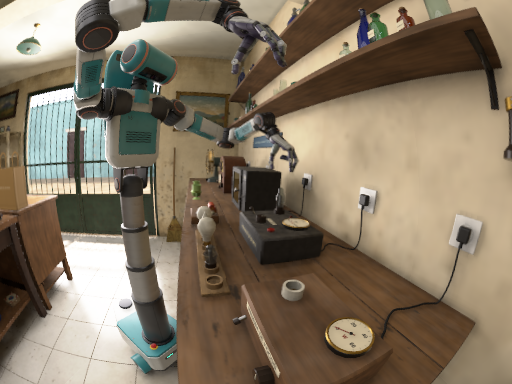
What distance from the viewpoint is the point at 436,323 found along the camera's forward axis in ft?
0.925

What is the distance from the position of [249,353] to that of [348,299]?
28.5cm

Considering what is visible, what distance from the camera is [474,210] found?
300mm

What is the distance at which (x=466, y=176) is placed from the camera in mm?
323

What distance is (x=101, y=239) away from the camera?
2283 millimetres

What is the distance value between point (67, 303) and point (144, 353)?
1056mm

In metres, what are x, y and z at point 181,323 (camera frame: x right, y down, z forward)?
(-0.150, 0.265, 0.341)

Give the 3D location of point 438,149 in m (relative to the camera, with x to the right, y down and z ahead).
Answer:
(0.499, -0.116, 0.403)

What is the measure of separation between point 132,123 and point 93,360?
1.392 meters

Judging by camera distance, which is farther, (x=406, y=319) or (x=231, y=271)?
(x=231, y=271)

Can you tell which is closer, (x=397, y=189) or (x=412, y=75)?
(x=412, y=75)

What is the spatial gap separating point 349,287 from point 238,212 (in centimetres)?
77.3

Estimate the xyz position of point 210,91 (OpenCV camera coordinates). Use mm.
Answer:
(-609, -1346, 2507)

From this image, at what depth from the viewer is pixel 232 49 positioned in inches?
85.14

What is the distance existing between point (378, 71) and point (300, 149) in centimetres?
72.3

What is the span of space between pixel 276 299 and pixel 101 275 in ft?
6.871

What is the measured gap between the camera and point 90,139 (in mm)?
7471

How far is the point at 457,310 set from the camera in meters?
0.293

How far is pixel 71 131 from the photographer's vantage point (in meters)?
6.980

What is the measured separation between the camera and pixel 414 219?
1.602 feet

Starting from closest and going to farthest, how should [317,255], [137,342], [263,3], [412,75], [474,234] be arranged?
[474,234], [412,75], [317,255], [137,342], [263,3]

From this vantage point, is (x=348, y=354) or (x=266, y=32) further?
(x=266, y=32)

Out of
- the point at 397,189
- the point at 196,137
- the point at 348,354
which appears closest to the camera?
the point at 348,354
